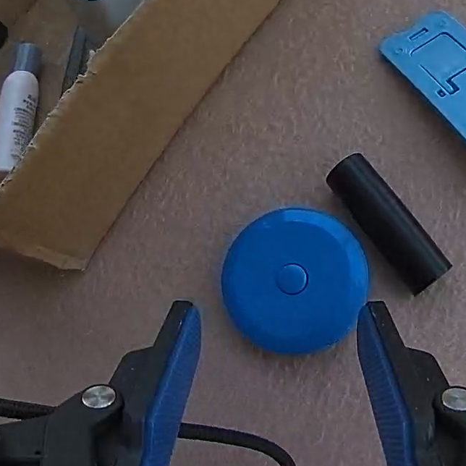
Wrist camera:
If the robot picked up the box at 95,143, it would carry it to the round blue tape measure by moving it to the right in the frame.
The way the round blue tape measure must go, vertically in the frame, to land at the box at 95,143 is up.
